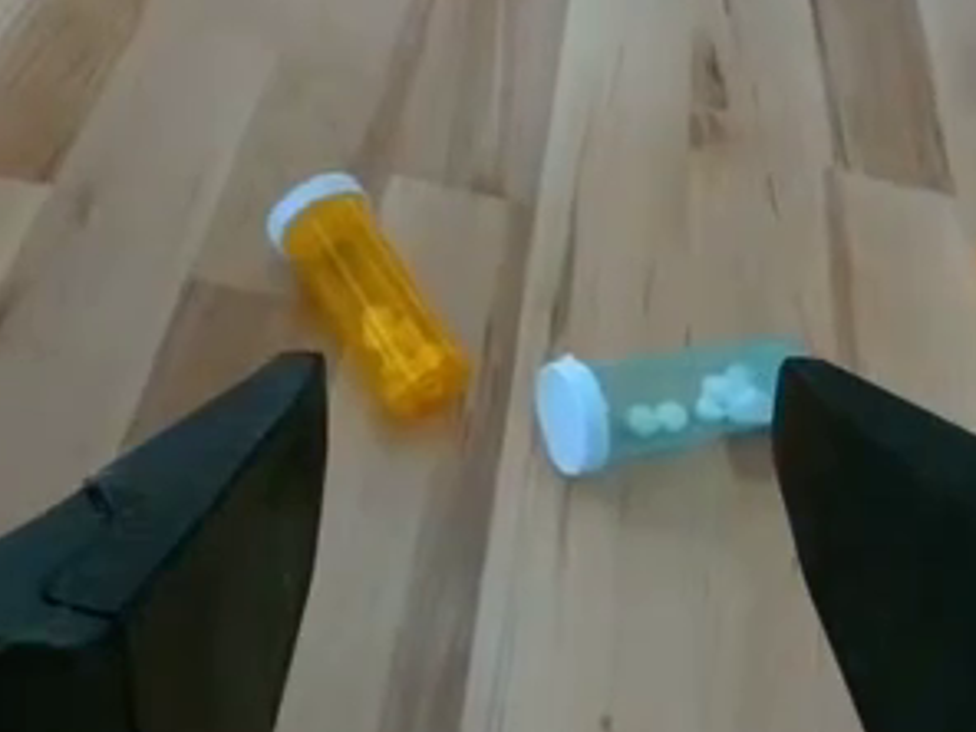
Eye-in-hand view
Query: Hey, how wide's the orange bottle at pixel (x=331, y=245)? Report lengths in cm.
Result: 2.5 cm.
Query: From the camera, how far is the orange bottle at pixel (x=331, y=245)?
[A] 27.2 cm
[B] 18.0 cm
Result: A
Query: How long does the orange bottle at pixel (x=331, y=245) measure from end to end?
[A] 4.2 cm
[B] 6.7 cm
Result: B
